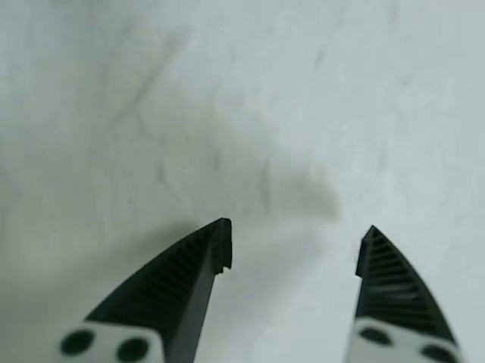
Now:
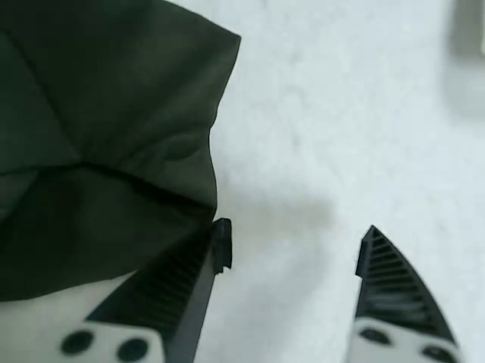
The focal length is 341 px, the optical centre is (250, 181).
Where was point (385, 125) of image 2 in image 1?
[466, 172]
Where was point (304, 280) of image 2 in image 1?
[347, 295]
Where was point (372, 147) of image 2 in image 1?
[448, 188]
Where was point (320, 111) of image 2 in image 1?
[412, 139]
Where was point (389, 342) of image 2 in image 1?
on the gripper
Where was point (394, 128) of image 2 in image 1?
[473, 177]
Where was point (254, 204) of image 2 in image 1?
[321, 210]
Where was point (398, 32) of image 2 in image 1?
out of view
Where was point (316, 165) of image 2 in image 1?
[391, 190]
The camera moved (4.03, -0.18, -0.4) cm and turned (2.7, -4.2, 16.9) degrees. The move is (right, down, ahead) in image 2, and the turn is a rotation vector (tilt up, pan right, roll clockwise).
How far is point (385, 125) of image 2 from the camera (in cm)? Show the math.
In image 1: (466, 172)
Lens distortion: small
Corrected for the turn = (466, 172) rotated by (-2.7, 4.2, -16.9) degrees = (491, 119)
Disparity in x = 491 - 385 = 106 px
Pixels from centre = 491 - 250 = 241 px
Depth = (focal length * move right - pixels from centre * move ahead) / disparity = (341 * 4.03 - 241 * (-0.4)) / 106 = (1374.23 - (-96.4)) / 106 = 1470.63 / 106 = 13.9 cm
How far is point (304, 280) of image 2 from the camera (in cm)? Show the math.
In image 1: (347, 295)
Lens distortion: small
Corrected for the turn = (347, 295) rotated by (-2.7, 4.2, -16.9) degrees = (409, 278)
Disparity in x = 409 - 304 = 105 px
Pixels from centre = 409 - 250 = 159 px
Depth = (focal length * move right - pixels from centre * move ahead) / disparity = (341 * 4.03 - 159 * (-0.4)) / 105 = (1374.23 - (-63.6)) / 105 = 1437.83 / 105 = 13.7 cm
